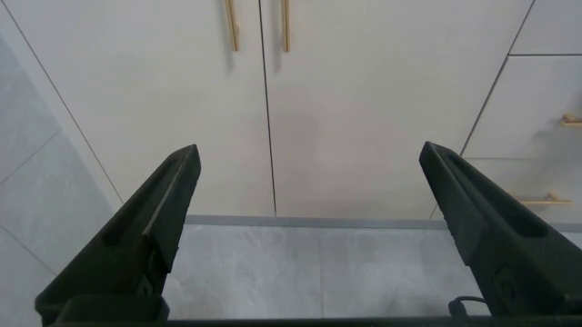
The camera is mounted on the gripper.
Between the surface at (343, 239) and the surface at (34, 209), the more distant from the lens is the surface at (343, 239).
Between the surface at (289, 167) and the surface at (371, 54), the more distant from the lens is the surface at (289, 167).
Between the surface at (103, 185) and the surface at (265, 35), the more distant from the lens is the surface at (103, 185).
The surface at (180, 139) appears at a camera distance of 59 centimetres.
